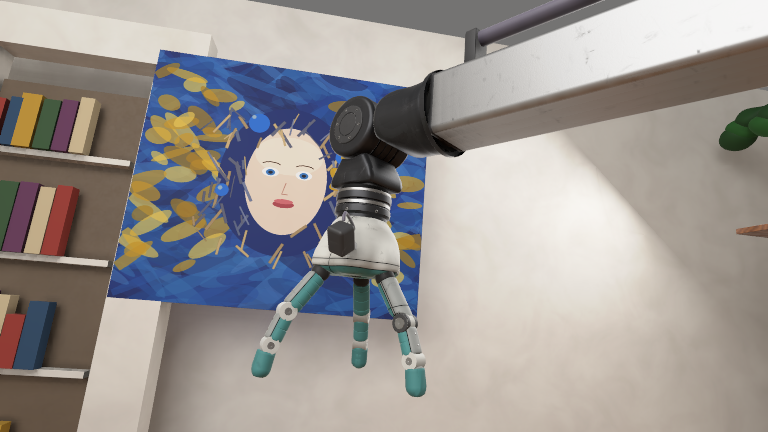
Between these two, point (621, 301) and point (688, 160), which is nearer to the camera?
point (621, 301)

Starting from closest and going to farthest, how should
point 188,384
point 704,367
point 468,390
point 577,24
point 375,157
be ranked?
point 577,24 < point 375,157 < point 188,384 < point 468,390 < point 704,367

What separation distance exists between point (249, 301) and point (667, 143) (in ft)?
10.182

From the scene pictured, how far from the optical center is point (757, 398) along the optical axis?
281.1cm

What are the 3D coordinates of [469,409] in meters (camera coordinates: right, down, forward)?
(0.511, 1.157, 2.507)

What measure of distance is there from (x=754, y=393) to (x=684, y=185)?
4.805 feet

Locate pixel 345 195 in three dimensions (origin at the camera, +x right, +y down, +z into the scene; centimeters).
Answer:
(-4.0, -2.1, 43.3)

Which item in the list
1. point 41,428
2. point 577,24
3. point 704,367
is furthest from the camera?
point 704,367

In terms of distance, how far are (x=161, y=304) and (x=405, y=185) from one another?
1323mm

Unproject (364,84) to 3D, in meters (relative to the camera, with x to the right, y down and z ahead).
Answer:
(-0.108, -0.730, 2.330)

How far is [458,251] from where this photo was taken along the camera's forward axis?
2692 millimetres

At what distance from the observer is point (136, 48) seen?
217.1 cm

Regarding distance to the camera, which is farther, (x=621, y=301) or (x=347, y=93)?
(x=621, y=301)

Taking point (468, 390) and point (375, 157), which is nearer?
point (375, 157)

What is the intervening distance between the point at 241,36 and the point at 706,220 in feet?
11.454

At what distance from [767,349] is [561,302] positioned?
1.543 metres

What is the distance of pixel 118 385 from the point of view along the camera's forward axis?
6.092ft

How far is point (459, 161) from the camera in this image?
9.246ft

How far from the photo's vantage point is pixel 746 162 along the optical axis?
318.4 cm

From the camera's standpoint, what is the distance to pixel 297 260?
6.837ft

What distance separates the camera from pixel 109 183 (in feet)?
6.935

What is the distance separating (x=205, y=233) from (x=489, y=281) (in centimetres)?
170.5

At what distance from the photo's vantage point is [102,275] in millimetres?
2025
